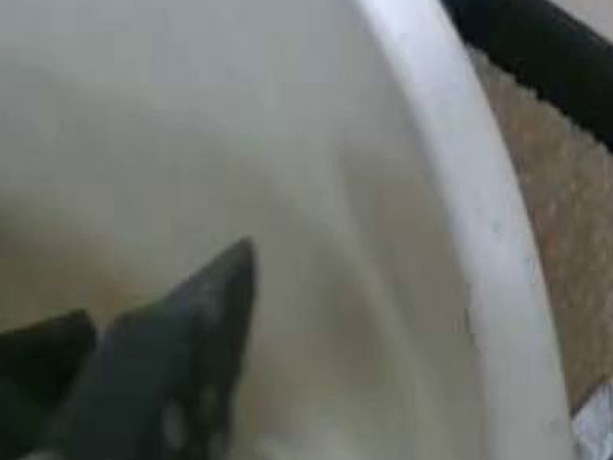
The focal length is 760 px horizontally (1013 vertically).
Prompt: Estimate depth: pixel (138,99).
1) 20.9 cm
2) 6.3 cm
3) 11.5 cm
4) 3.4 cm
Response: 1) 20.9 cm

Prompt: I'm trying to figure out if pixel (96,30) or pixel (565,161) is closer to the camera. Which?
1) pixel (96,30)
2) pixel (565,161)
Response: 1) pixel (96,30)

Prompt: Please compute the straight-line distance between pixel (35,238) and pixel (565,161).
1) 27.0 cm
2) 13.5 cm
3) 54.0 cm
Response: 1) 27.0 cm

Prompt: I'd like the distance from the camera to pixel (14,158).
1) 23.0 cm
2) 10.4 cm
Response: 1) 23.0 cm

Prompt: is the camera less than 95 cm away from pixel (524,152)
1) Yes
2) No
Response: 1) Yes

